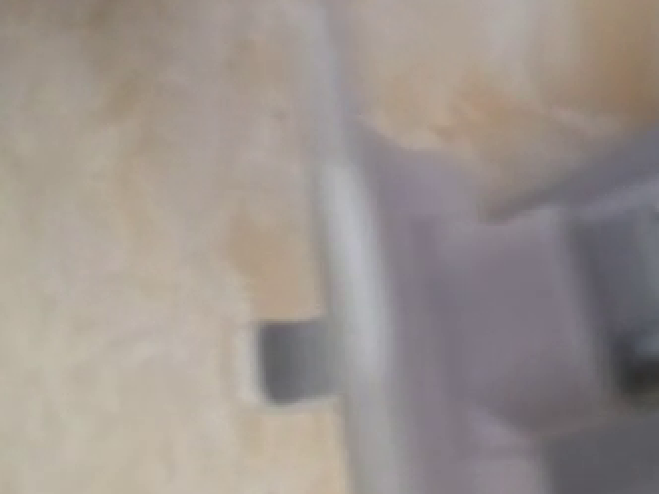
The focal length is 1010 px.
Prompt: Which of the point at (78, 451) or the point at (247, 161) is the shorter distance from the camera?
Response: The point at (247, 161) sits closer.

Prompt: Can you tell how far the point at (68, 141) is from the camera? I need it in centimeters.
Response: The camera is 28 centimeters from the point at (68, 141).

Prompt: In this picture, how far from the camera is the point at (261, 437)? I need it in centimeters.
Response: That's 19 centimeters.

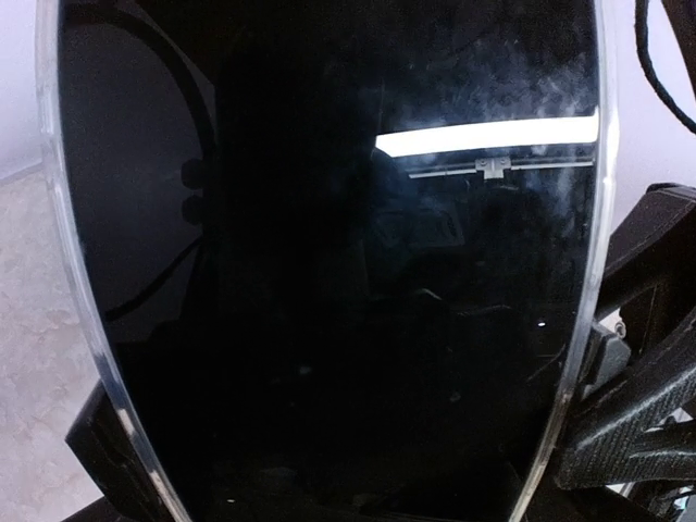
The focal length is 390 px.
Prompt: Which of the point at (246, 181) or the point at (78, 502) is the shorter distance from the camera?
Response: The point at (246, 181) sits closer.

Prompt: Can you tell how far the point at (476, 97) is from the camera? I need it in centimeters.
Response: The camera is 4 centimeters from the point at (476, 97).

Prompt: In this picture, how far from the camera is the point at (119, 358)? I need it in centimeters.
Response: That's 5 centimeters.

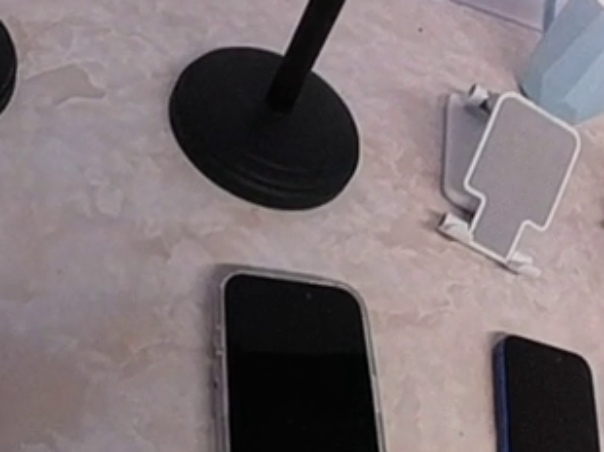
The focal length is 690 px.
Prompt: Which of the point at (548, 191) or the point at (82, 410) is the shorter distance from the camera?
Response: The point at (82, 410) sits closer.

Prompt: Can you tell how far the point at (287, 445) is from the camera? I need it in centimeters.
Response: The camera is 27 centimeters from the point at (287, 445).

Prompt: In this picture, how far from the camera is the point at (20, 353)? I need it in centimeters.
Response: That's 26 centimeters.

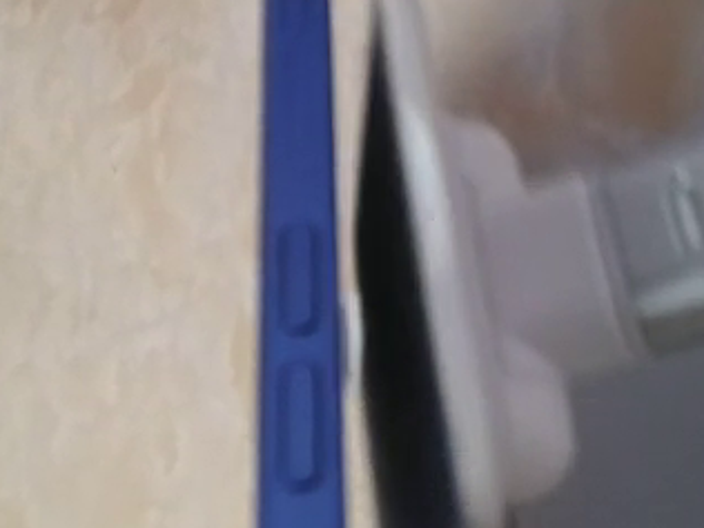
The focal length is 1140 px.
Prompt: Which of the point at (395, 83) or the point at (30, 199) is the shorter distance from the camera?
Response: The point at (395, 83) sits closer.

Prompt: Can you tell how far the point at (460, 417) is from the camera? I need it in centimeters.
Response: The camera is 10 centimeters from the point at (460, 417).

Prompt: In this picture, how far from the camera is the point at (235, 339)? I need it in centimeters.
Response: That's 23 centimeters.

